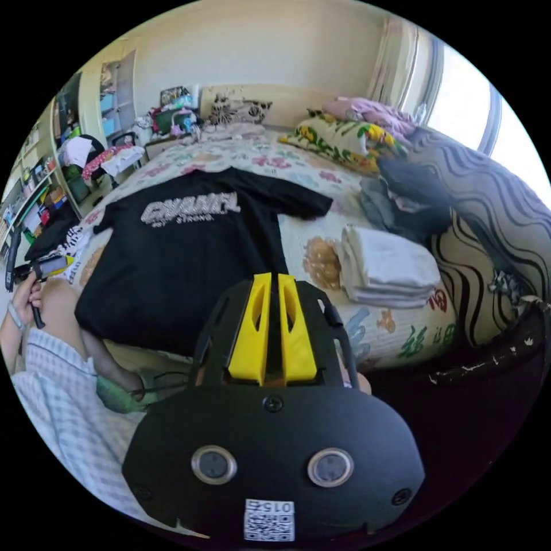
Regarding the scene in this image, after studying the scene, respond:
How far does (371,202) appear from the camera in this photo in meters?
0.54

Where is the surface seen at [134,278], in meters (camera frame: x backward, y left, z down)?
(-0.295, 0.339, -0.003)

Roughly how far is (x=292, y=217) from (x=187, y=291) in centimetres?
35.2

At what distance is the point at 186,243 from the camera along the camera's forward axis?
36.7cm

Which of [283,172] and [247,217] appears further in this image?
[283,172]

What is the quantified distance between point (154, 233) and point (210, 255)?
8.41 inches

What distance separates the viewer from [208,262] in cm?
34.7

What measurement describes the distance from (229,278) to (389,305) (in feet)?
1.25

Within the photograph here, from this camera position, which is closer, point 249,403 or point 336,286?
point 249,403

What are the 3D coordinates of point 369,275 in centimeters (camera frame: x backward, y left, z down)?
(-27.7, -17.6, -0.8)

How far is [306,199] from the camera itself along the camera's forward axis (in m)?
0.48

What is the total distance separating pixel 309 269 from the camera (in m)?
0.37

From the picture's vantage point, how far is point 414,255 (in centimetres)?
33.0

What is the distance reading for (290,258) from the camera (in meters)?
0.38

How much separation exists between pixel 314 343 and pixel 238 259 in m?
0.32

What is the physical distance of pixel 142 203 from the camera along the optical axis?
456mm

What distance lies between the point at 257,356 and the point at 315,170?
94.1 cm

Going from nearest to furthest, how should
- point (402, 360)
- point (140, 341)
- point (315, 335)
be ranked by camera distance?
point (315, 335) → point (140, 341) → point (402, 360)

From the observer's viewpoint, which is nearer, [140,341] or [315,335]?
[315,335]

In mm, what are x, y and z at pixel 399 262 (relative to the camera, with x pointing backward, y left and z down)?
(-309, -283, -41)

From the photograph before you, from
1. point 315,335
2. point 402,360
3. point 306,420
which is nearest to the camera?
point 306,420

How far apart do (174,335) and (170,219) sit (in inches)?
13.70

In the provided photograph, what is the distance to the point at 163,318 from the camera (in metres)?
0.27
